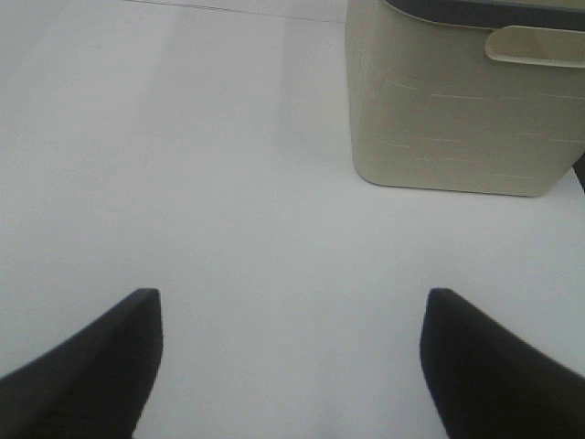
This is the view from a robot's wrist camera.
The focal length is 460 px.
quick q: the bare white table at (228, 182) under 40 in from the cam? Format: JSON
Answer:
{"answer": true}
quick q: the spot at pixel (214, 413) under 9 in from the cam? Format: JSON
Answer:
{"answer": false}
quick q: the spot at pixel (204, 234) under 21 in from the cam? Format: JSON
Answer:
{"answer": true}
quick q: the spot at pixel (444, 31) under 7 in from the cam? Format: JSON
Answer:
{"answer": false}
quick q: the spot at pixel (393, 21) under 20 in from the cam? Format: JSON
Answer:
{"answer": true}
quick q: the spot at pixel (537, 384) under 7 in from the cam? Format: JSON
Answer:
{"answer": true}
